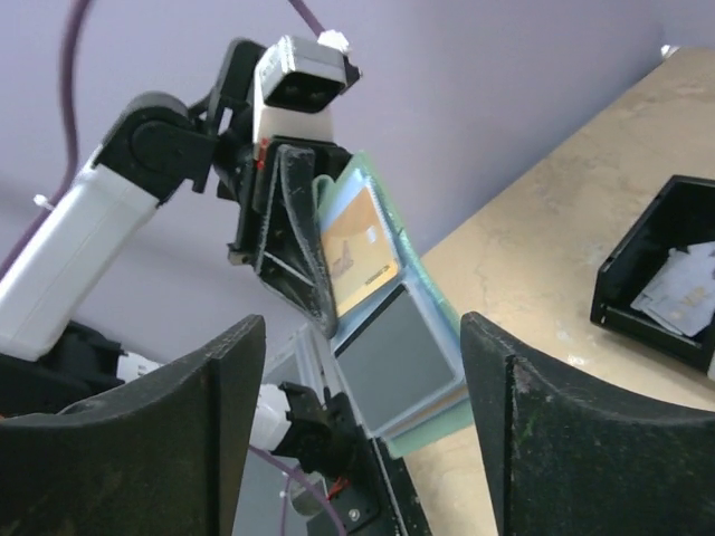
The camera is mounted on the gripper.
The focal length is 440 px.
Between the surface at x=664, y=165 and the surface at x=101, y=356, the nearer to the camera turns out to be the surface at x=101, y=356.
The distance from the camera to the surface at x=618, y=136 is 65.6 cm.
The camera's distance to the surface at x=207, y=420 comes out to 9.3 cm.
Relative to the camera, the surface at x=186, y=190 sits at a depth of 64.3 cm.
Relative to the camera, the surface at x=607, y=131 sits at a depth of 67.6 cm.
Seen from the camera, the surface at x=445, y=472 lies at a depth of 52.7 cm.
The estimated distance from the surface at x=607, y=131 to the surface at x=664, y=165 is 12.5 cm.
